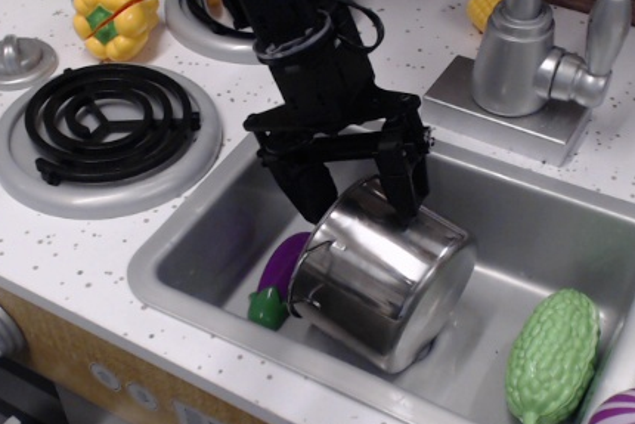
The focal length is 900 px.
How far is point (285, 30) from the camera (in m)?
0.413
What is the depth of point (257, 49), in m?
0.426
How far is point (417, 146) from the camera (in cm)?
43.5
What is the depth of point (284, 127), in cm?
45.7
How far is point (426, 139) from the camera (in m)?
0.435
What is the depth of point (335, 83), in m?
0.433
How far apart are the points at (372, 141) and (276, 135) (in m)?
0.056
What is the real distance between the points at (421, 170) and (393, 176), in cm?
2.8
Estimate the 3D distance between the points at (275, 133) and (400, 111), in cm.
8.1
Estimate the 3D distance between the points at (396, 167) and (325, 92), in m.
0.050
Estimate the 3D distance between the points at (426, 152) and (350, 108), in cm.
4.4
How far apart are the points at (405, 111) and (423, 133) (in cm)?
1.9
